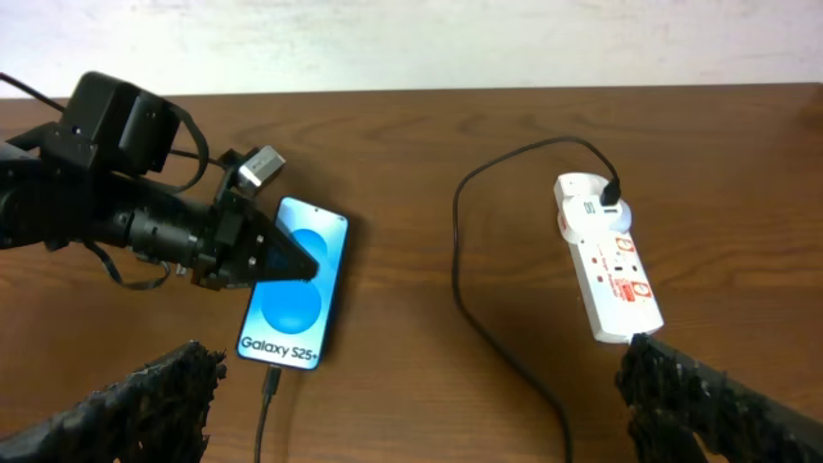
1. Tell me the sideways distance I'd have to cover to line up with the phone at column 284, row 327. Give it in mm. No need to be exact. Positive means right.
-110
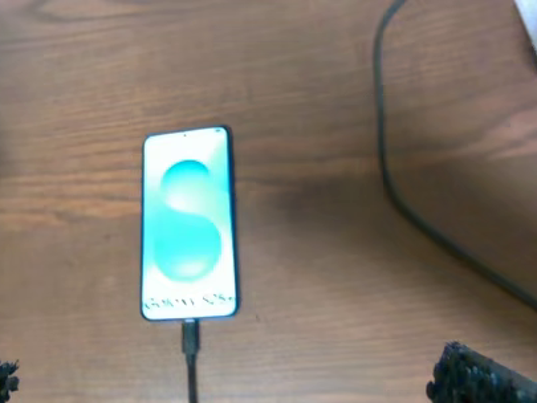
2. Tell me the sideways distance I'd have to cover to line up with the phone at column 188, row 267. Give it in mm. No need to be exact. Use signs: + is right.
-17
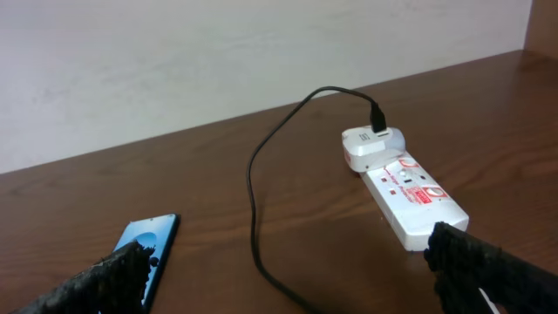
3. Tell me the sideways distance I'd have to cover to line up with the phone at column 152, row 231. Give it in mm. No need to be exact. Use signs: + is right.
-154
